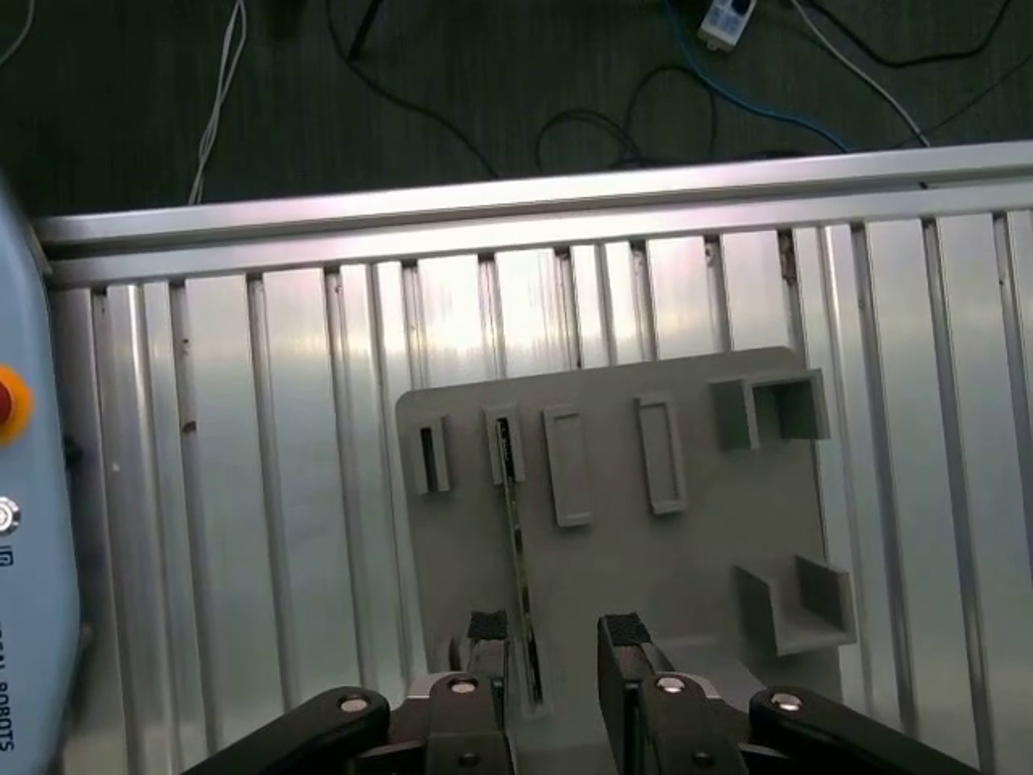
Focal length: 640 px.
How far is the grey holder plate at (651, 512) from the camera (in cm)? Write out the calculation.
True size ≈ 20.6 cm
Opposite edges: (421, 593), (822, 540)
Size in pixels = √((822 - 421)² + (593 - 540)²) = 404 px
Depth = focal length · true size / size in pixels = 640 · 20.6 / 404 = 32.6 cm
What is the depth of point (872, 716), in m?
0.330
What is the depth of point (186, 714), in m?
0.319
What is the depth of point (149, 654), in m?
0.319
